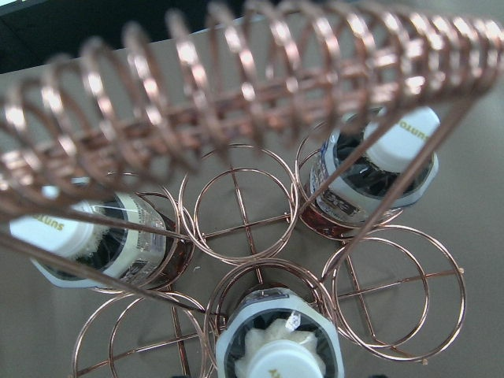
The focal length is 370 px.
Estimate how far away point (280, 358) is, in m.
0.148
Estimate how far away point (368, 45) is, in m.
0.083
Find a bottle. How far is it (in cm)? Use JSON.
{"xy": [276, 336], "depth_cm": 16.9}
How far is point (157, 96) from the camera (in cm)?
8.6
